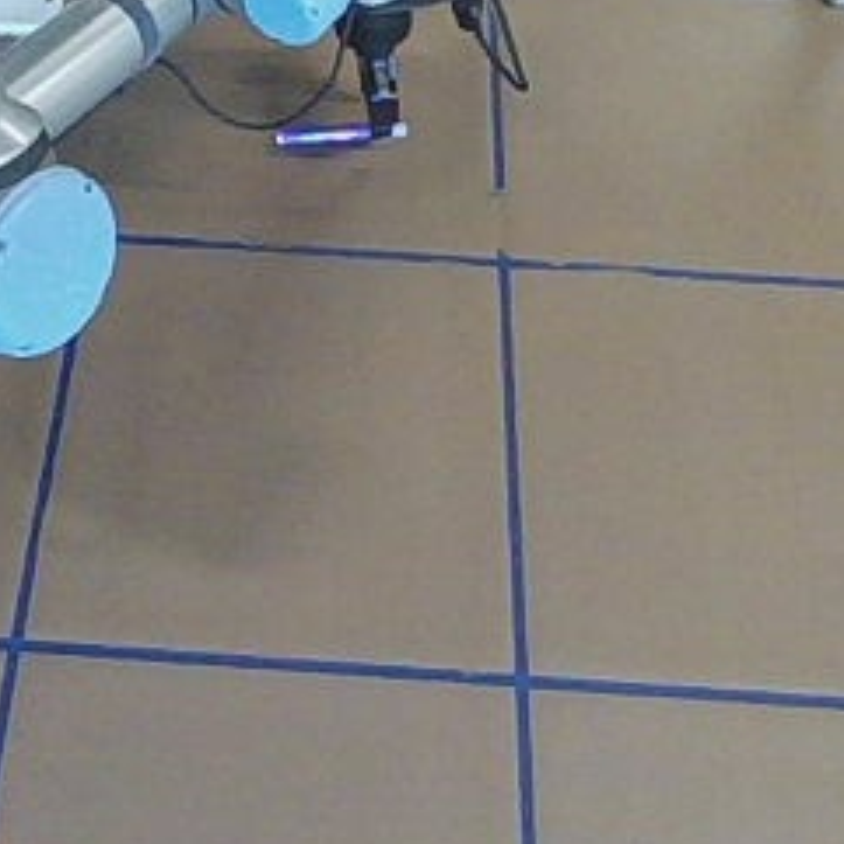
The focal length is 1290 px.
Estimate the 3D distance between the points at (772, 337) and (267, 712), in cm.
57.8
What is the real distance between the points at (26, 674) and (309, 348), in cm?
37.7
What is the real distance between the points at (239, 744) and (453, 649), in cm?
18.4
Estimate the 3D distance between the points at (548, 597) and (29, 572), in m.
0.422
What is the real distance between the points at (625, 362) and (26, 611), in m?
0.571
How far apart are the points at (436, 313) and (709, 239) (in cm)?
28.6
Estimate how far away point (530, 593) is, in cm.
104.9
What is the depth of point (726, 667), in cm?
101.2
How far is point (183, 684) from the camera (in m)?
1.004
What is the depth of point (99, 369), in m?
1.168
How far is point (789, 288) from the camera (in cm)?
121.9
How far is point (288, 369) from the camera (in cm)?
116.8
